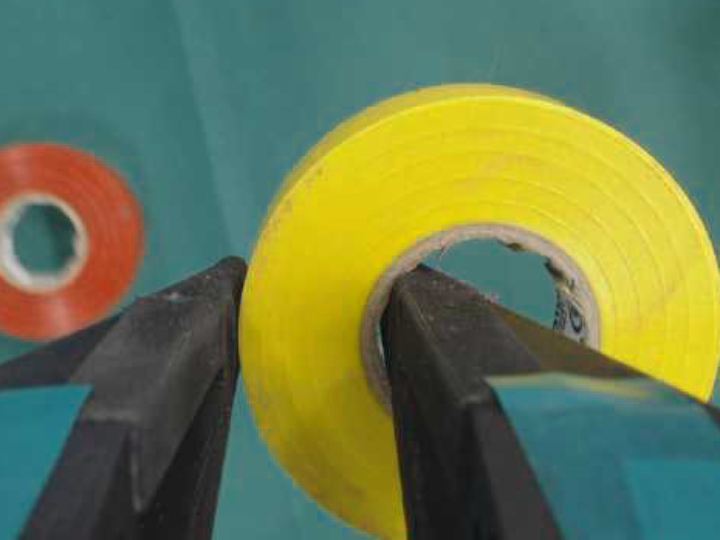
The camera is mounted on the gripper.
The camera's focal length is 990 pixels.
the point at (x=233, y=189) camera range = 388 millimetres
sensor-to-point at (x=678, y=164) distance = 398 millimetres
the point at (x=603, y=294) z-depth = 121 millimetres
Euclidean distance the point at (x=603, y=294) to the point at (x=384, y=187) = 30 millimetres
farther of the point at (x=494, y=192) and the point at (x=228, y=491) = the point at (x=228, y=491)
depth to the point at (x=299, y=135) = 387 millimetres
